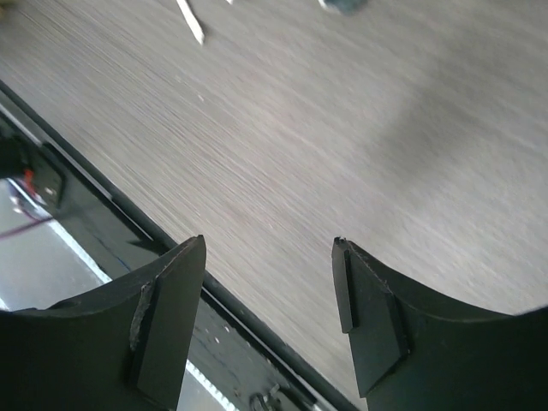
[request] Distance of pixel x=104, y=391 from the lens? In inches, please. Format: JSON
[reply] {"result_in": 2.7}
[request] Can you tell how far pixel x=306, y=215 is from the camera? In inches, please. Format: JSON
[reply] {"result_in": 12.3}
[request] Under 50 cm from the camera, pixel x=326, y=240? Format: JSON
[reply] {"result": true}
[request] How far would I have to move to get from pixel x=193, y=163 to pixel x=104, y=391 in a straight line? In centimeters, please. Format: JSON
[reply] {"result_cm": 31.0}
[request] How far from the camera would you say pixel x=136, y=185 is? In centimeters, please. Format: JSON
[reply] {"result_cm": 41.8}
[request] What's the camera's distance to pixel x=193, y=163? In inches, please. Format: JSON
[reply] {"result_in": 14.3}
